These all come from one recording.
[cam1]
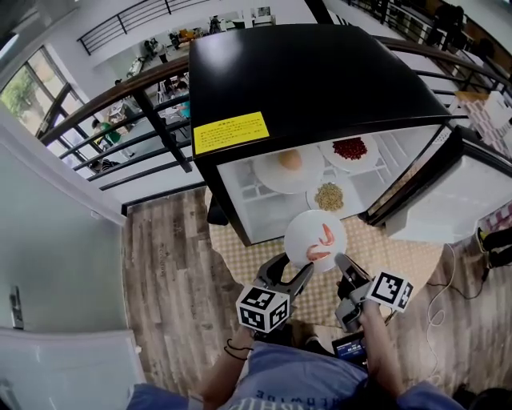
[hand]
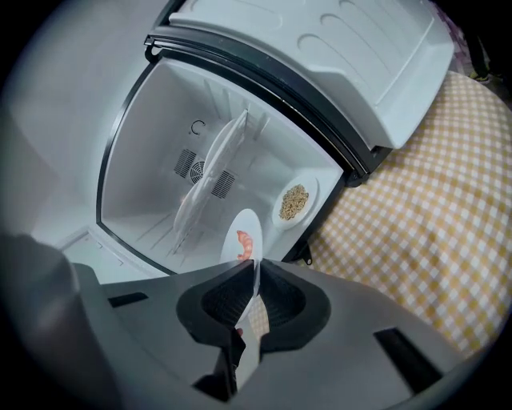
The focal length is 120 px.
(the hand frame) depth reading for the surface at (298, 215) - 0.248 metres.
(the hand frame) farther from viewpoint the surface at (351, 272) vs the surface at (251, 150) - The surface at (251, 150).
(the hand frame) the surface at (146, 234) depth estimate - 0.235 metres.
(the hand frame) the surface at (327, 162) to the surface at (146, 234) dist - 0.441 metres.
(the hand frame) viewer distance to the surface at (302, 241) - 0.244 metres.
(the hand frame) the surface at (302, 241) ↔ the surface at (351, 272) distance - 0.113 metres.
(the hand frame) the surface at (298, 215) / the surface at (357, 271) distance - 0.151 metres.
